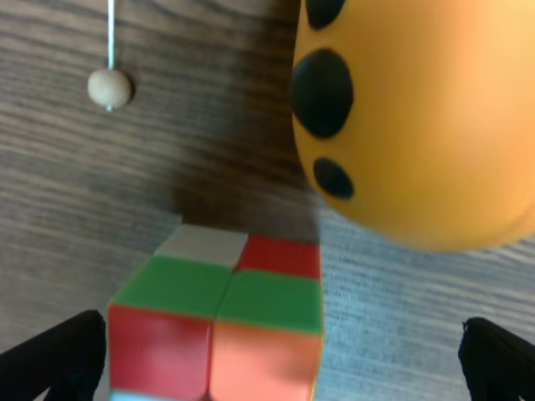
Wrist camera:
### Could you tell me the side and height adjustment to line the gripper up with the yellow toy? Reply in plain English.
2.5 centimeters to the right and 6.3 centimeters up in the end effector's frame.

